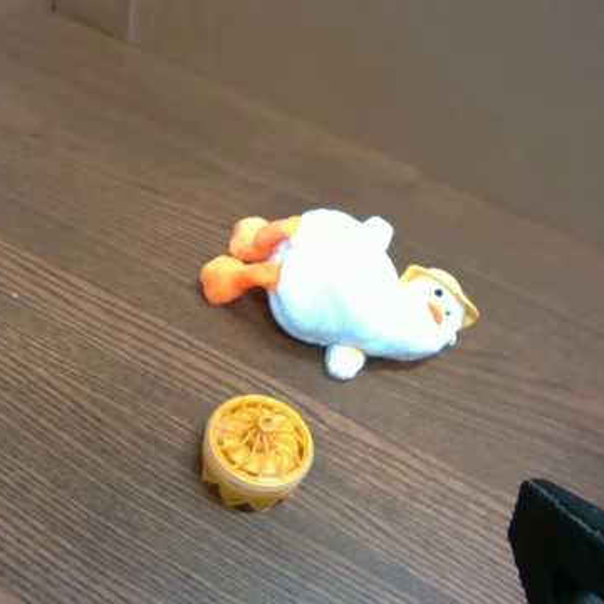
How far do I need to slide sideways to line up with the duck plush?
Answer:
Right 6.3 cm.
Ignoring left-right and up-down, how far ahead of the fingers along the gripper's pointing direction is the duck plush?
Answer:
20.6 cm.
